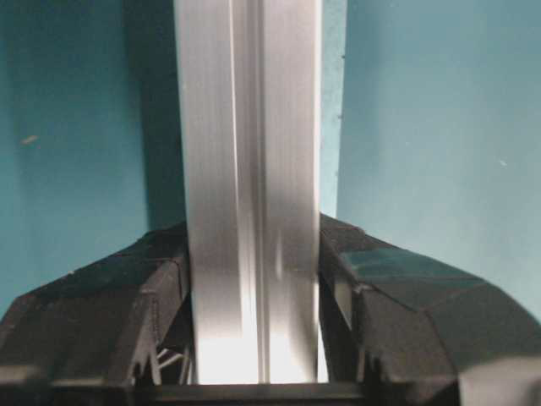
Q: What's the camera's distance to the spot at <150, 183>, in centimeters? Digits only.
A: 18.8
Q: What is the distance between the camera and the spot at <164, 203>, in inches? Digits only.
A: 7.5
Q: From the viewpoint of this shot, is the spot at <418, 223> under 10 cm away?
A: no
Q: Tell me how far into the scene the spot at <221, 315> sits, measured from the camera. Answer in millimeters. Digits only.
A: 126
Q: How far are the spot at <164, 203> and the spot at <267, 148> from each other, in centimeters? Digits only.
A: 8.4
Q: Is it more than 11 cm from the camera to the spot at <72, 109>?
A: yes
